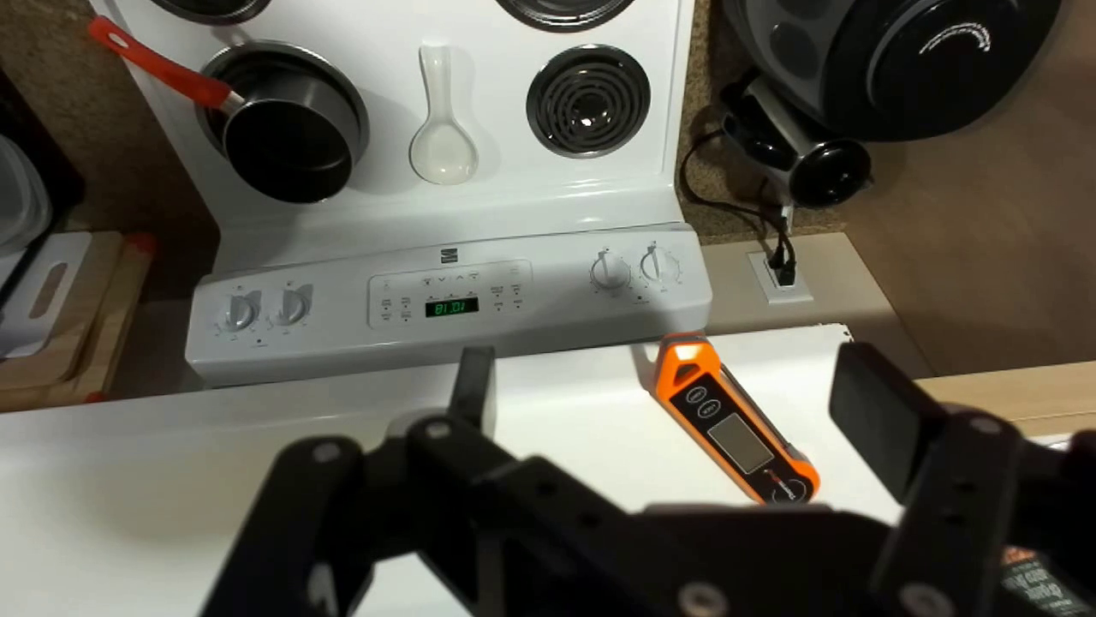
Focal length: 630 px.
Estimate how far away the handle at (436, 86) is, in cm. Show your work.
Physical size ≈ 9.7 cm
Edge pixels: (434, 47), (438, 116)
Apparent size = √((438 - 434)² + (116 - 47)²) = 69 px
Depth = focal length × physical size / apparent size = 630 × 9.7 / 69 = 88.6 cm
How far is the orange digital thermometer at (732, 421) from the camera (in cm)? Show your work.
Physical size ≈ 3.9 cm
Edge pixels: (702, 447), (755, 403)
Apparent size = √((755 - 702)² + (447 - 403)²) = 69 px
Depth = focal length × physical size / apparent size = 630 × 3.9 / 69 = 35.6 cm
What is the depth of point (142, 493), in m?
0.367
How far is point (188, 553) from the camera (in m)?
0.365
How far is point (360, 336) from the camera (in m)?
0.891
